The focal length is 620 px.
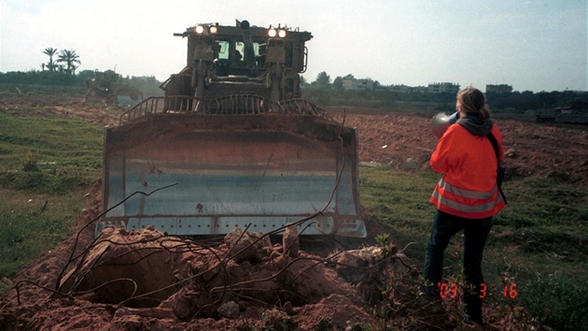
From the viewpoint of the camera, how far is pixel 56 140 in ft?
57.1

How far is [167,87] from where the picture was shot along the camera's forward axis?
9703mm

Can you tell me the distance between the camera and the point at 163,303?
4379mm

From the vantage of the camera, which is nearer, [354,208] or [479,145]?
[479,145]

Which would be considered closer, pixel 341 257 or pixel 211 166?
pixel 341 257

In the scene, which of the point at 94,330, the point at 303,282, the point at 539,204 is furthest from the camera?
the point at 539,204

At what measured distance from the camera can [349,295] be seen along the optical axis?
14.9 feet

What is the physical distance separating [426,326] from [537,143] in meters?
15.8

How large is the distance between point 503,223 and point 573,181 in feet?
17.2

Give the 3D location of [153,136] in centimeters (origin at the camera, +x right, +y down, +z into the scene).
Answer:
(-152, -31, 668)

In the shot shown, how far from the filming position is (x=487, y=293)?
4.92 m

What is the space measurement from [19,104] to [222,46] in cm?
2626

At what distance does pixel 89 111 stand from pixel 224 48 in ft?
74.8

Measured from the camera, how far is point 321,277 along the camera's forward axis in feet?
15.3

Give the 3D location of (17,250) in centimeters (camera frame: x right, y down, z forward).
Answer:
(-302, 92, 673)

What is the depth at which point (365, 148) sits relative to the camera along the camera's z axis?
19.2 m

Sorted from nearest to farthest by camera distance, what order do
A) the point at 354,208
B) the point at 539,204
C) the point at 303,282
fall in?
the point at 303,282
the point at 354,208
the point at 539,204

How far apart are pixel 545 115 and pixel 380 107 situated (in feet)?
57.5

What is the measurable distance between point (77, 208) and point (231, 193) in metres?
3.28

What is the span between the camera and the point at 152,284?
4.96 m

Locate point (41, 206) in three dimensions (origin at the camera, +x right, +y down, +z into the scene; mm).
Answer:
(-3705, 596, 9047)

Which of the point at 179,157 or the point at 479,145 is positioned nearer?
the point at 479,145

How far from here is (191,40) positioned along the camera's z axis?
10328 mm
